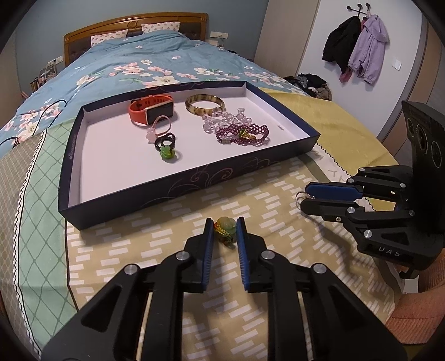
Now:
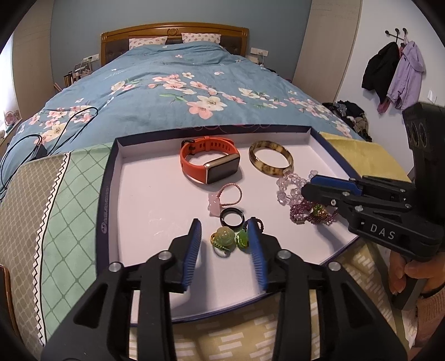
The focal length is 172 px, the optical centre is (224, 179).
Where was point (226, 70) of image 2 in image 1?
[183, 54]
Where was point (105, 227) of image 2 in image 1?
[71, 156]
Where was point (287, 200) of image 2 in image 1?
[212, 129]
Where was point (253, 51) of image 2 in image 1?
[212, 35]
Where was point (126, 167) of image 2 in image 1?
[90, 127]
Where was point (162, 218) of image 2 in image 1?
[113, 150]
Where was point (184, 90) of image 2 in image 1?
[141, 73]
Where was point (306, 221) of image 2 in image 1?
[232, 143]
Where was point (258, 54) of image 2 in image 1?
[218, 37]
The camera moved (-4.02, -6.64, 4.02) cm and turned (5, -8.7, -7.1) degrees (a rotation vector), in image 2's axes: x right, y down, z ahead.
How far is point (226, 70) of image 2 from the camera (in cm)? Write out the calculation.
Same point in image 1: (183, 54)
Lens distortion: too large to triangulate
Depth ≈ 98.7 cm
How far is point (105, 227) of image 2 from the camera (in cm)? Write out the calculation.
Same point in image 1: (71, 156)
Lens distortion: too large to triangulate
Depth ≈ 10.4 cm
